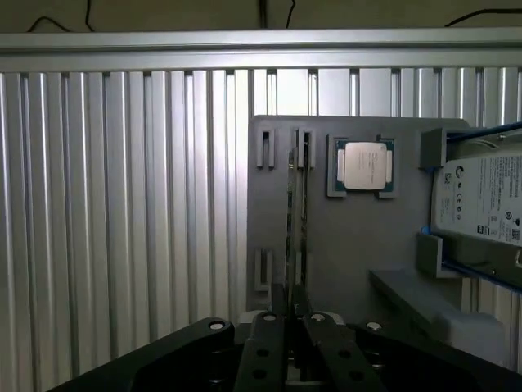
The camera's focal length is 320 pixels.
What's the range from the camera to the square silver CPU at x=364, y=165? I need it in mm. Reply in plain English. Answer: The square silver CPU at x=364, y=165 lies at roughly 280 millimetres from the camera.
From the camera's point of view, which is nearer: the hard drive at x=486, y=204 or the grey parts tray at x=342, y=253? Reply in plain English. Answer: Between the grey parts tray at x=342, y=253 and the hard drive at x=486, y=204, the nearer to the camera turns out to be the hard drive.
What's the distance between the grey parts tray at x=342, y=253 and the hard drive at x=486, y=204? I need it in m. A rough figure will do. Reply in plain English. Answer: In the real scene, the grey parts tray at x=342, y=253 and the hard drive at x=486, y=204 are separated by 0.12 metres, point to point.
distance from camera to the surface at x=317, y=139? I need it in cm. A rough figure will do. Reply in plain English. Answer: The z-distance from the camera to the surface at x=317, y=139 is 29 centimetres.
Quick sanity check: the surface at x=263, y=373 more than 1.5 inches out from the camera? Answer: Yes.
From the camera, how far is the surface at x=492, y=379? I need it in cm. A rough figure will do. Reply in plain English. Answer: The range from the camera to the surface at x=492, y=379 is 7 centimetres.
